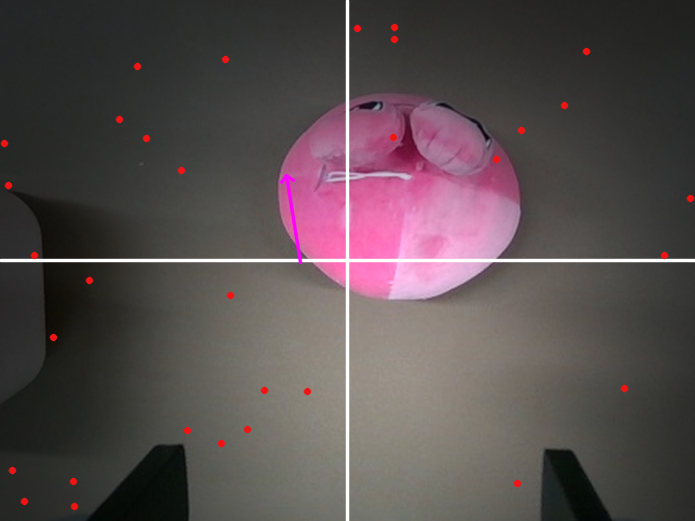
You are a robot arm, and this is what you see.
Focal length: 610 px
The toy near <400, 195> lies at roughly 40.4 centimetres from the camera.
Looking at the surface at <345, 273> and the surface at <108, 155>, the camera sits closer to the surface at <345, 273>.
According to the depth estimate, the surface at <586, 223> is 51.9 centimetres from the camera.
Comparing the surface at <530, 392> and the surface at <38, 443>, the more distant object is the surface at <38, 443>.
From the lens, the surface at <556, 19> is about 49.2 centimetres away.
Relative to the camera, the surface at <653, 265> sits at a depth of 51.7 centimetres.
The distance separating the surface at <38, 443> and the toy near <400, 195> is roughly 47.4 centimetres.
